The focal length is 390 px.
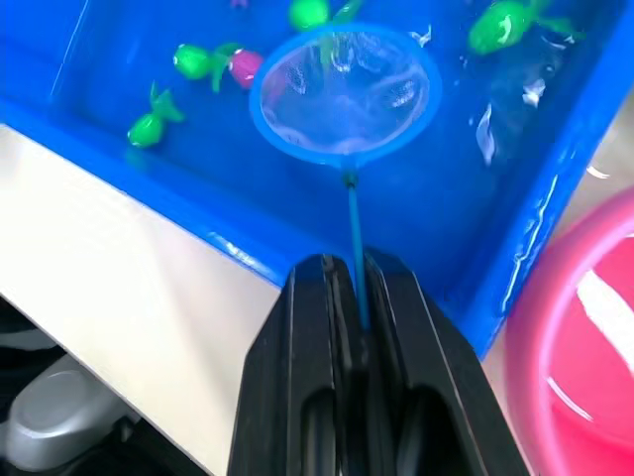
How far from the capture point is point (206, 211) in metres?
0.148

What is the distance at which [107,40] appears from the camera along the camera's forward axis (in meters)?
0.219

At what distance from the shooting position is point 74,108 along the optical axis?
0.726 feet

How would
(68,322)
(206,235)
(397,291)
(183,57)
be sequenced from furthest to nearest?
1. (68,322)
2. (183,57)
3. (206,235)
4. (397,291)

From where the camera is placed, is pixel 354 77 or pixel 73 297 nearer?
pixel 354 77

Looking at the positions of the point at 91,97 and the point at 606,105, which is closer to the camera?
the point at 606,105

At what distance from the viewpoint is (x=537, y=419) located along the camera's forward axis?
0.354 ft

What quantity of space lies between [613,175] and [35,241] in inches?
14.21

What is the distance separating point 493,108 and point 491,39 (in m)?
0.028

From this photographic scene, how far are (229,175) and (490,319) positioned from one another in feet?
0.472

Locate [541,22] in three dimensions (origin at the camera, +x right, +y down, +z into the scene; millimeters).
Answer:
(93, -88, 158)

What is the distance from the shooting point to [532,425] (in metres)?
0.109

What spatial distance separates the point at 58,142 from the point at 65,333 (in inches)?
6.68

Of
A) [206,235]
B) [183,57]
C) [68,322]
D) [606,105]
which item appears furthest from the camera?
[68,322]

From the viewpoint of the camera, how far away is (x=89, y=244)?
0.887 ft

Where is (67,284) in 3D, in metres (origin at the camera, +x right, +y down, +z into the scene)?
(-0.180, 0.035, 0.278)

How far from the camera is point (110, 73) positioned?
0.225 m

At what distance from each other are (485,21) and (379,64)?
48 mm

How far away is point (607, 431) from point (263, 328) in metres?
0.165

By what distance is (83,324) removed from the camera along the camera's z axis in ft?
0.890

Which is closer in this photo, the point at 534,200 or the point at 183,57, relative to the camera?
the point at 534,200

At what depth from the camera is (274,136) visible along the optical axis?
0.496 feet

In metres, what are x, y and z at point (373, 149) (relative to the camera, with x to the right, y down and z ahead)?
(0.021, -0.032, 0.143)
